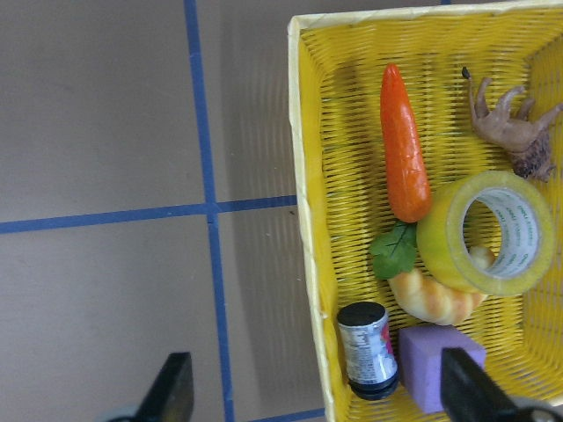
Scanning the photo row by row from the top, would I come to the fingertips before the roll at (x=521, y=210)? No.
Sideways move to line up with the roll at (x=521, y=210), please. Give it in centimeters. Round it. Looks like 21 cm right.
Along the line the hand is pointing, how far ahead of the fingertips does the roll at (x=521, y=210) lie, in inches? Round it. Still 9 in.
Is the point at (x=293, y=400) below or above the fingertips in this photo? In the photo, the point at (x=293, y=400) is below the fingertips.
